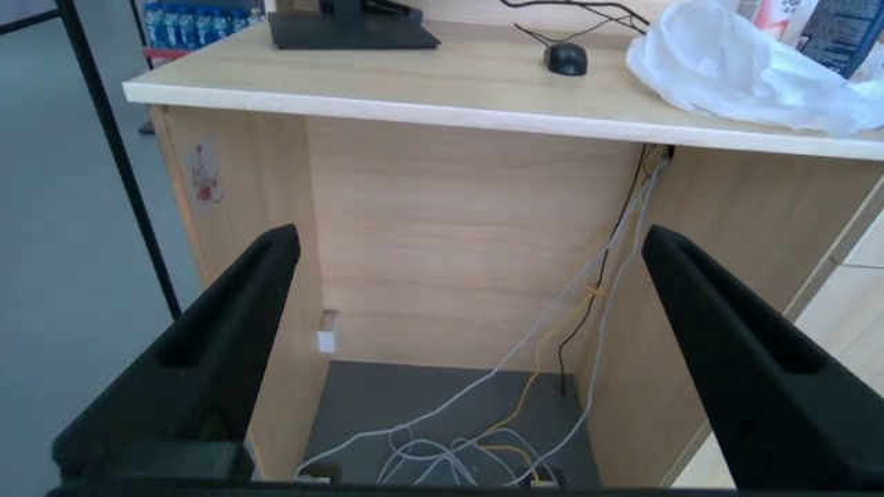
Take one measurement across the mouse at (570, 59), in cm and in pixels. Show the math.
True size ≈ 5.5 cm
Endpoints: (543, 56), (587, 61)
Size in pixels = √((587 − 543)² + (61 − 56)²) = 44 px
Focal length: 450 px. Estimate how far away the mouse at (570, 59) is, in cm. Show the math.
Depth = focal length × true size ÷ size in pixels = 450 × 5.5 ÷ 44 = 56.2 cm
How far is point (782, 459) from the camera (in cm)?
7.6
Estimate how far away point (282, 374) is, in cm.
91.4
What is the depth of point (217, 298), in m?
0.098
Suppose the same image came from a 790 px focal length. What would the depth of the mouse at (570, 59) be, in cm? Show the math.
Depth = focal length × true size ÷ size in pixels = 790 × 5.5 ÷ 44 = 98.8 cm
